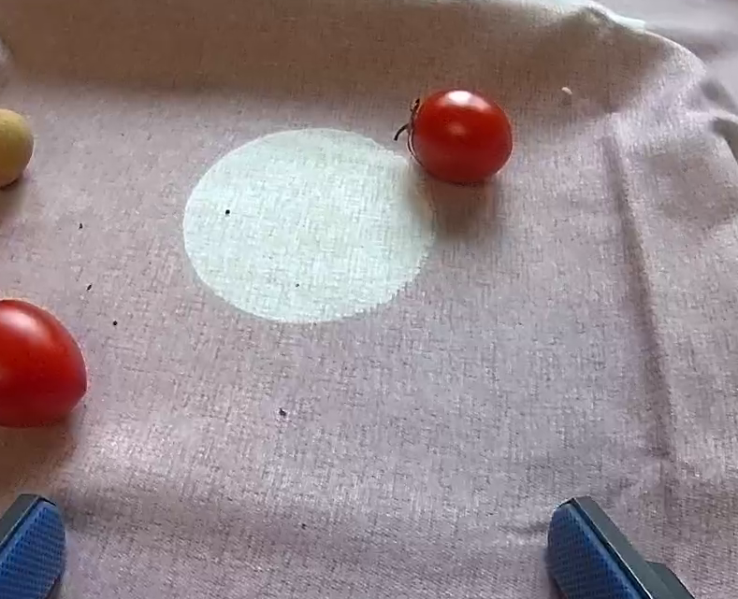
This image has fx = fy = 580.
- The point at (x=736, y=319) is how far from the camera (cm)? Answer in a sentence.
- The distance from the camera to the point at (x=736, y=319) is 11.7 cm.
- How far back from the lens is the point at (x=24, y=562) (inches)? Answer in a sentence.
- The point at (x=24, y=562) lies at roughly 3.3 in from the camera.
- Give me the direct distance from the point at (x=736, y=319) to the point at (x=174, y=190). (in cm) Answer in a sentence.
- The distance of the point at (x=736, y=319) from the point at (x=174, y=190) is about 15.2 cm.
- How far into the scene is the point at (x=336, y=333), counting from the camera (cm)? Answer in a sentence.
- From where the picture was taken, the point at (x=336, y=333) is about 13.5 cm away.
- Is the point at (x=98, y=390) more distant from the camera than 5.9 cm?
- Yes
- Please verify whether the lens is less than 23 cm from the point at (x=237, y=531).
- Yes
